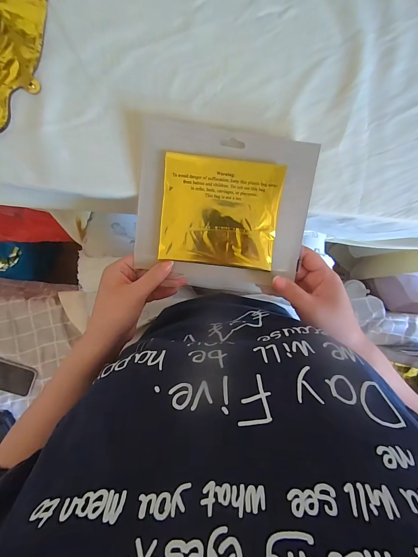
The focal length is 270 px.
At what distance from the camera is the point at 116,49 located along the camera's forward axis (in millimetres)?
290

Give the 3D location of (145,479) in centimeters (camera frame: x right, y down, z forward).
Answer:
(-4.0, 12.5, 16.7)

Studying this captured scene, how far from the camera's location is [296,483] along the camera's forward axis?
159 mm

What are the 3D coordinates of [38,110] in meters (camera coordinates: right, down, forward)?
(-0.184, -0.181, 0.289)

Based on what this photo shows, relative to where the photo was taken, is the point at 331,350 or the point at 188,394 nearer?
the point at 188,394

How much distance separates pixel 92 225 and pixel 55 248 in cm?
48.0

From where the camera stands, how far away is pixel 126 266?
0.319 m

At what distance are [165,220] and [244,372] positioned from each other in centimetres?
18.4

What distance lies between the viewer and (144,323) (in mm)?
488

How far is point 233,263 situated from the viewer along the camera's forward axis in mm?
318

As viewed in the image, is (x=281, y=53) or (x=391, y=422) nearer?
(x=391, y=422)

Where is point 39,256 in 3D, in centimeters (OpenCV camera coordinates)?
(-56.6, -7.4, 89.3)

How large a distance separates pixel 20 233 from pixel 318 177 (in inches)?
20.49

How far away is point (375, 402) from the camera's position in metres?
0.209

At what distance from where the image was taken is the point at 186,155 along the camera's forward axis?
293mm

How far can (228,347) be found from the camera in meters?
0.261

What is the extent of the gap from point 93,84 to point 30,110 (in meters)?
0.073

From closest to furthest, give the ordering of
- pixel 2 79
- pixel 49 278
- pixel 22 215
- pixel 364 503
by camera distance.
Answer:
pixel 364 503, pixel 2 79, pixel 22 215, pixel 49 278

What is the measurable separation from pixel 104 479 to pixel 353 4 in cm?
50.1

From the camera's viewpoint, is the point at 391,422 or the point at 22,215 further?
the point at 22,215

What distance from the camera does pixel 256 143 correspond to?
0.300 m

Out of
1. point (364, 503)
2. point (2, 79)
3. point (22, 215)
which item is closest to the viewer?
point (364, 503)

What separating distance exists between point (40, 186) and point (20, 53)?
137 mm
